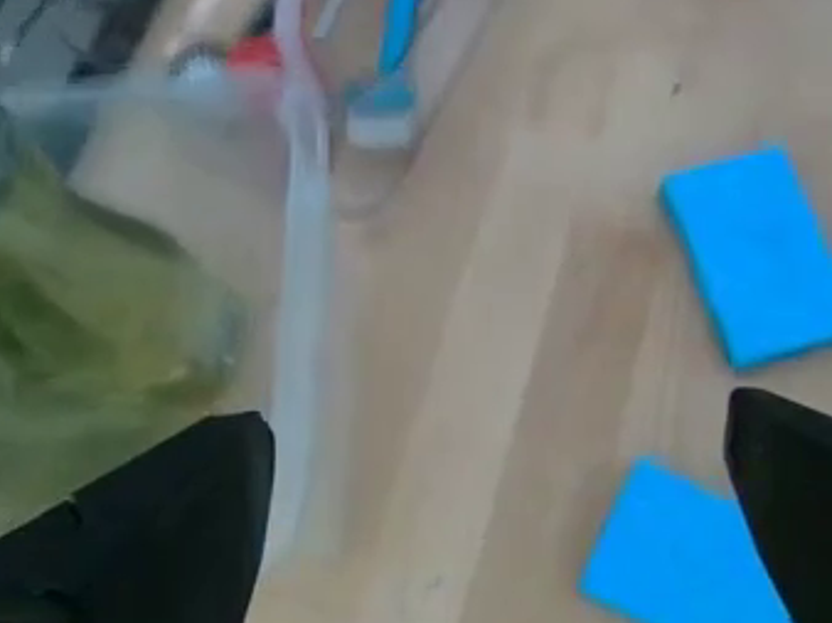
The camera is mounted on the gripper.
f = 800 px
Looking at the blue sponge located at <776, 294>, how wide is it?
A: 11 centimeters B: 6 centimeters
B
Estimate the actual length of the blue sponge located at <776, 294>.
A: 10 centimeters B: 17 centimeters
A
Between the blue brush located at <382, 102> and the blue sponge located at <776, 294>, what's the distance?
A: 35 centimeters B: 22 centimeters C: 14 centimeters D: 55 centimeters
B
Please compare the blue brush located at <382, 102> and the blue sponge located at <776, 294> and say which is nearer to the camera.
A: the blue brush B: the blue sponge
B
